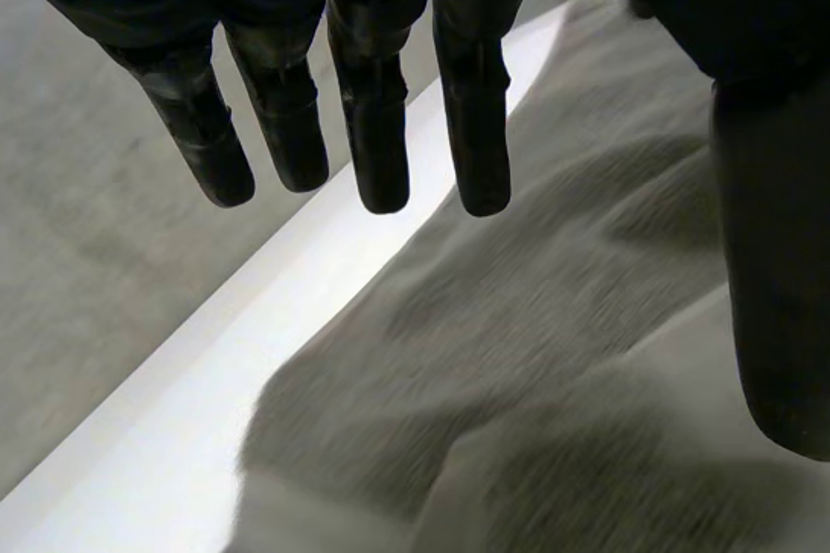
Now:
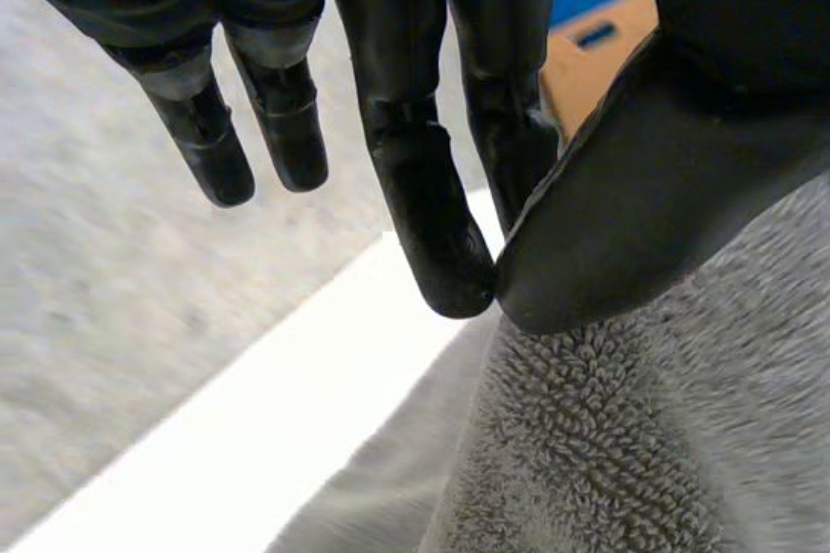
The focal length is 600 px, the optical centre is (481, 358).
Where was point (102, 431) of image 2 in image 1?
[177, 286]
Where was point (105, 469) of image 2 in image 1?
[185, 321]
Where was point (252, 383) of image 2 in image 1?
[309, 228]
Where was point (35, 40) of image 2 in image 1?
out of view
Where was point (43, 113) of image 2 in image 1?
out of view
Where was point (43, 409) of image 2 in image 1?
[120, 264]
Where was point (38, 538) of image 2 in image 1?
[137, 378]
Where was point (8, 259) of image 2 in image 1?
[64, 117]
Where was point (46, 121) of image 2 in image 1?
out of view
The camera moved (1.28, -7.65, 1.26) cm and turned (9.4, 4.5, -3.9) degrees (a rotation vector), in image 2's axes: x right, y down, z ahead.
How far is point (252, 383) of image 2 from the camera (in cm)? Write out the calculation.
In image 1: (309, 228)
Lens distortion: small
Without the rotation = (309, 228) rotated by (-9.4, -4.5, 3.9) degrees = (267, 313)
Shift in y = 313 - 383 = -70 px
Pixels from centre = 313 - 358 = -45 px
Depth = (focal length * move down - pixels from centre * move ahead) / shift = (600 * (-7.65) - (-45) * 1.26) / (-70) = (-4590 - (-56.7)) / (-70) = -4533.3 / (-70) = 64.8 cm
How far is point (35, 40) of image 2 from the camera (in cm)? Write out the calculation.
In image 1: out of view, so can't triangulate
Estimated depth ≈ 61.4 cm
